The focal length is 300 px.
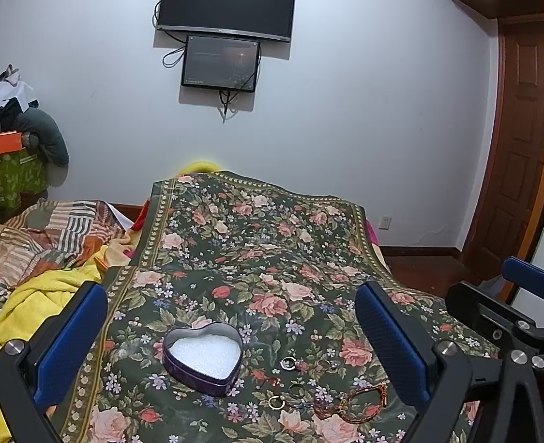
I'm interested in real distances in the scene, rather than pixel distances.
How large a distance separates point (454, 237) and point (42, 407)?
8.768ft

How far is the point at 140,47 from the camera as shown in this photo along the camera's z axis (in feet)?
4.276

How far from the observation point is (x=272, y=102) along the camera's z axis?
155.3cm

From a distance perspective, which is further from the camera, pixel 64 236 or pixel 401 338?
pixel 64 236

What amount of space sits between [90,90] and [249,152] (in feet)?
3.269

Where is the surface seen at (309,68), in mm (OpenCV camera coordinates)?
(235, -849, 1507)

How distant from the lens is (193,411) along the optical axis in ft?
0.865

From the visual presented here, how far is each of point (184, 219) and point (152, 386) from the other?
0.534 metres

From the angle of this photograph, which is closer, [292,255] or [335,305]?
[335,305]

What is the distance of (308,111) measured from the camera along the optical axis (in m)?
1.604

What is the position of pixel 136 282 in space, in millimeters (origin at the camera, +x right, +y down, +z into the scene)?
(-219, 104, 447)

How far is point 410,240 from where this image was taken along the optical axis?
210.3cm

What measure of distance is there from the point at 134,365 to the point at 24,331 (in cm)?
23.1

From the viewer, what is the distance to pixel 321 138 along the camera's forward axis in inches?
66.13

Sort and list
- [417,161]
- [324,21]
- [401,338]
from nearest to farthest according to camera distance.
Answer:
[401,338], [324,21], [417,161]

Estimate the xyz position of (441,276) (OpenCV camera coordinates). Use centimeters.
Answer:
(126.3, 41.5, 192.2)

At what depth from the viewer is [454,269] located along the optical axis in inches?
79.08

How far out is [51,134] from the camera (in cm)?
122.9

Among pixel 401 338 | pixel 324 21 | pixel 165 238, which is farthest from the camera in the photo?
pixel 324 21

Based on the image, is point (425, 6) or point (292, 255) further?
point (425, 6)

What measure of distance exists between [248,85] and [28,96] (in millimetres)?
1216

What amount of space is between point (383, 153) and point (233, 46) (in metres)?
1.115

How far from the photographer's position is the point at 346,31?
1452mm
